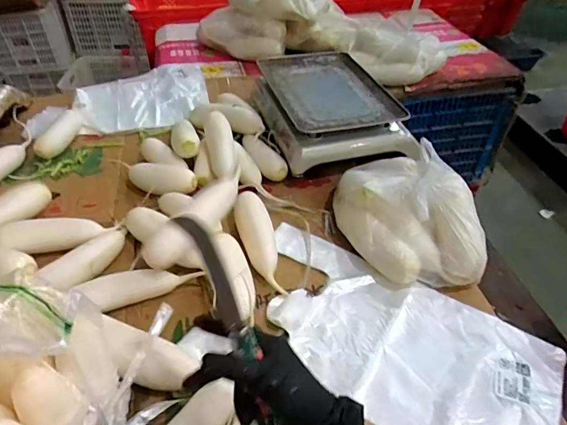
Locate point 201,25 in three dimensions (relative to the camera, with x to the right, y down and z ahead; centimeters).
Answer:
(-25.5, -58.3, 129.2)

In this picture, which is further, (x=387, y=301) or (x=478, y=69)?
(x=478, y=69)

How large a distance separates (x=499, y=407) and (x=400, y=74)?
93.9cm

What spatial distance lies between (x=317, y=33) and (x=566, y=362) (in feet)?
3.528

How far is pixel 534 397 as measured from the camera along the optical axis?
51.6 cm

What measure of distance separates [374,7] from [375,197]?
1.625 metres

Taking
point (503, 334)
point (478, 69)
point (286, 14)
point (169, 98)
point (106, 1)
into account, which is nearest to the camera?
point (503, 334)

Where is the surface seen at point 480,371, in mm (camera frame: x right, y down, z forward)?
(253, 204, 543)

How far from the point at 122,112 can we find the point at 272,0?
0.529 metres

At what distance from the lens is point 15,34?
2.308 m

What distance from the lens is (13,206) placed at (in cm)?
70.0

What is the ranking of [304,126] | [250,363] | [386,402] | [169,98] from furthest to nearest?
[169,98], [304,126], [386,402], [250,363]

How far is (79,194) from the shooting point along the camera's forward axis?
82.4 cm

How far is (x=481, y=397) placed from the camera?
1.692ft

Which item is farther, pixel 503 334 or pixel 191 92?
pixel 191 92

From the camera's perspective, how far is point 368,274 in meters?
0.667

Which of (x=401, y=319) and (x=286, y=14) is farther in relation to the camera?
(x=286, y=14)

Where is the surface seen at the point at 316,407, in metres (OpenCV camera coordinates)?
(0.027, 0.158, 0.339)

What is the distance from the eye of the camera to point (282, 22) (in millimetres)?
1271

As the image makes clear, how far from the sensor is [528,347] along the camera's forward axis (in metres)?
0.574

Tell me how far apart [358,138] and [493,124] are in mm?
765

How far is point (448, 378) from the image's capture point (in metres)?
0.540

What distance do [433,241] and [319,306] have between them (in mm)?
209
